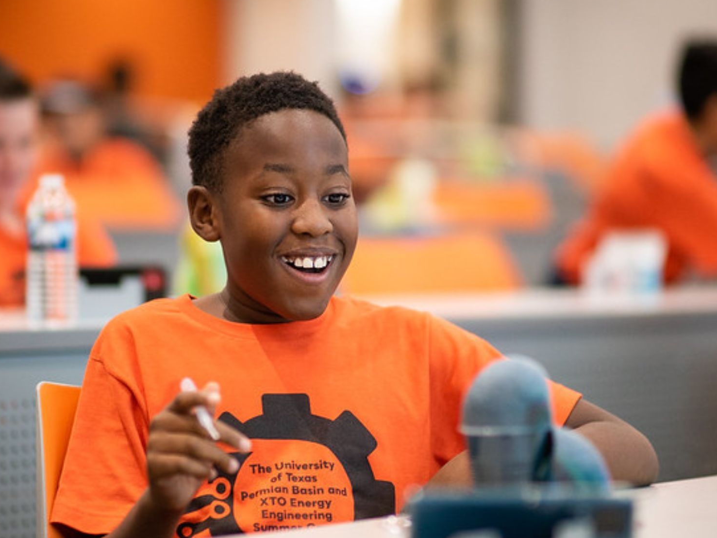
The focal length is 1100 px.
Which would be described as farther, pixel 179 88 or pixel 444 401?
pixel 179 88

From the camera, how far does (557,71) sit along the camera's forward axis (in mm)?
12371

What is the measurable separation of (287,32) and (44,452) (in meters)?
9.97

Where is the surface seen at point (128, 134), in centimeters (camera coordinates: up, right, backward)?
(93, -159, -753)

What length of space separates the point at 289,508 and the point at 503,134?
1043 centimetres

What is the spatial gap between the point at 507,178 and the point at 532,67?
535 cm

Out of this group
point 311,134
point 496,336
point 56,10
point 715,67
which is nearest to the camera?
point 311,134

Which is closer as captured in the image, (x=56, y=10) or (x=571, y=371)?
(x=571, y=371)

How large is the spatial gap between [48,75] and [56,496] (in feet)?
33.2

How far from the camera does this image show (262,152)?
1462 millimetres

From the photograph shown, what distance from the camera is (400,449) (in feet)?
4.85

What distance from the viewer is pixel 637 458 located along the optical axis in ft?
4.57

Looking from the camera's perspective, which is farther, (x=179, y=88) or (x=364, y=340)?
(x=179, y=88)

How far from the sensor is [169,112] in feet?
34.4

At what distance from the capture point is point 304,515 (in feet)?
4.54

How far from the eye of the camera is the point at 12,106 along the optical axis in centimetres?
314

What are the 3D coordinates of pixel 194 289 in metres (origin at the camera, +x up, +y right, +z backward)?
(-0.05, -0.40, -2.64)

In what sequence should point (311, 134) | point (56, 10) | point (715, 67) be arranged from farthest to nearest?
point (56, 10) → point (715, 67) → point (311, 134)

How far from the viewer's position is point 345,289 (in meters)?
3.57

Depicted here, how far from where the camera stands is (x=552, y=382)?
1.44m

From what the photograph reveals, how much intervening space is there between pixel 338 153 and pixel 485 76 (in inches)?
442

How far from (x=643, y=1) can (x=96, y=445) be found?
438 inches

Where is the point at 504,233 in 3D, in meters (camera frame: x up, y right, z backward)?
(0.20, 0.83, -6.33)
